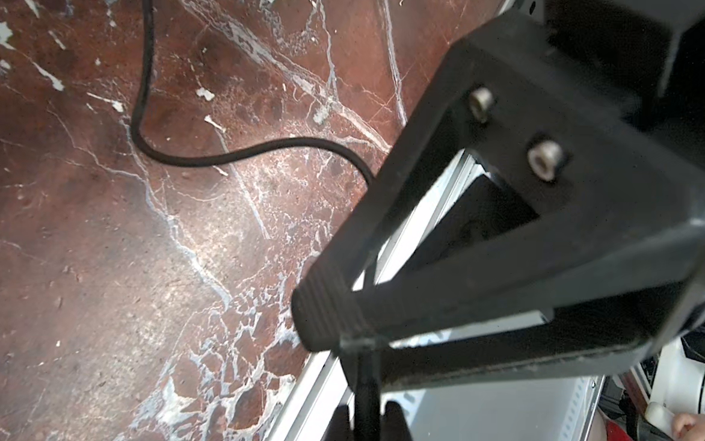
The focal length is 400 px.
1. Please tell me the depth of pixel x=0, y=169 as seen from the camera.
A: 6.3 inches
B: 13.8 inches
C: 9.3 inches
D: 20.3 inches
A
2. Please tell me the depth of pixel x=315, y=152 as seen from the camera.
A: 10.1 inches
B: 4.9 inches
A
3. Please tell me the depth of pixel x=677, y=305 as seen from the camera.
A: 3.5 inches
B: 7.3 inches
A
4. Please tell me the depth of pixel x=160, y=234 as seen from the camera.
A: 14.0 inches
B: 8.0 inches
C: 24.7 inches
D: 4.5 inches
B
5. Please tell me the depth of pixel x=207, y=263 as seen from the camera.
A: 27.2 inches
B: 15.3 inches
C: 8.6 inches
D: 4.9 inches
C
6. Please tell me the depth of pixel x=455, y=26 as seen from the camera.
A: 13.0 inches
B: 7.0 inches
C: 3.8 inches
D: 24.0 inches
A
